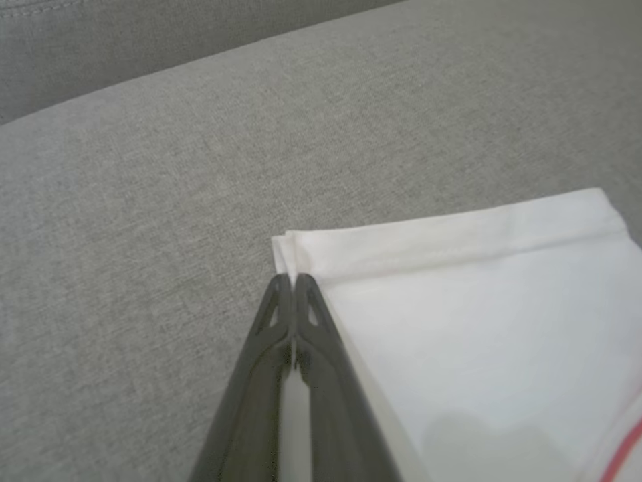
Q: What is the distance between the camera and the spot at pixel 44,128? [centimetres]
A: About 12.4 centimetres
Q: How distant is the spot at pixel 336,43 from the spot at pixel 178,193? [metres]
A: About 0.107 metres
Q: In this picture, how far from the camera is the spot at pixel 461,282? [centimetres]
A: About 11.3 centimetres
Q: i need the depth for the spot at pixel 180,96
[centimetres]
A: About 13.6 centimetres
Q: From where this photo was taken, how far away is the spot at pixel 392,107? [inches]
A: About 5.6 inches
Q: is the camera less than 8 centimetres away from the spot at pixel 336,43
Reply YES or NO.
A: NO
